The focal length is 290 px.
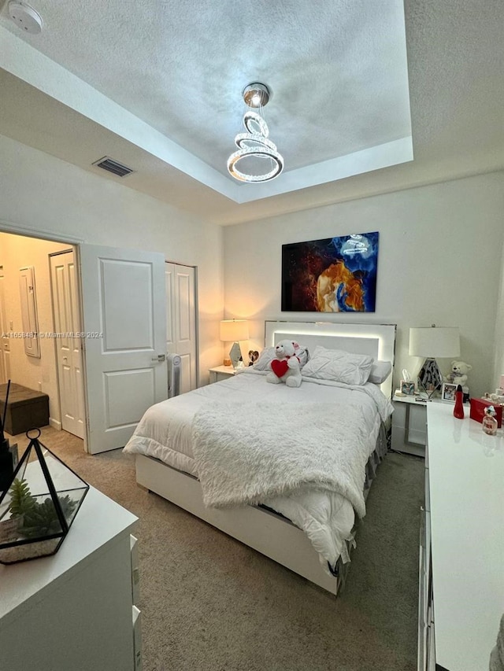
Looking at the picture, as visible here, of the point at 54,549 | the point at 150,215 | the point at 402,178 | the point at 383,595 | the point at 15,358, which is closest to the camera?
the point at 54,549

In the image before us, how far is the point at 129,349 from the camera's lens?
300 centimetres

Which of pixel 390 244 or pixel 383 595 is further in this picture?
pixel 390 244

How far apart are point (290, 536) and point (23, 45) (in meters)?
3.05

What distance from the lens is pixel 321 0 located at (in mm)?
1396

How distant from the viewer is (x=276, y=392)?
257 cm

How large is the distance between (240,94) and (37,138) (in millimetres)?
1551

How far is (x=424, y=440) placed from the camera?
2666mm

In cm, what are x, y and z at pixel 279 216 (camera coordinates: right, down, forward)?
(36, -156, 379)

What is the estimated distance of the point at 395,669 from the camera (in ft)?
3.71

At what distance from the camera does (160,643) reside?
1.23m

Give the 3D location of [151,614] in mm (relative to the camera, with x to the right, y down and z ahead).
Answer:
(-468, 1304, 1345)

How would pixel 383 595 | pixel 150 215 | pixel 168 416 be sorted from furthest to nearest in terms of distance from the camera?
pixel 150 215 > pixel 168 416 > pixel 383 595

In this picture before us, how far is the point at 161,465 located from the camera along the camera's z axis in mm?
2053

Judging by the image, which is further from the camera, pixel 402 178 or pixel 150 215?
pixel 150 215

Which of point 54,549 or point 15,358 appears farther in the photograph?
point 15,358

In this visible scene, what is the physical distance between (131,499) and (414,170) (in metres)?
3.58

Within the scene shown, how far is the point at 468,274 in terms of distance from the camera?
273 cm

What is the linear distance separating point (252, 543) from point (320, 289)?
270cm

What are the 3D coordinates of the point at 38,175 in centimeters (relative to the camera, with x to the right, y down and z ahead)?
(-175, -131, 236)

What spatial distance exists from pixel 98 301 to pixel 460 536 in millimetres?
2975

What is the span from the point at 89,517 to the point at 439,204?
11.6ft

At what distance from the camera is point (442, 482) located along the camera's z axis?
1.11 metres
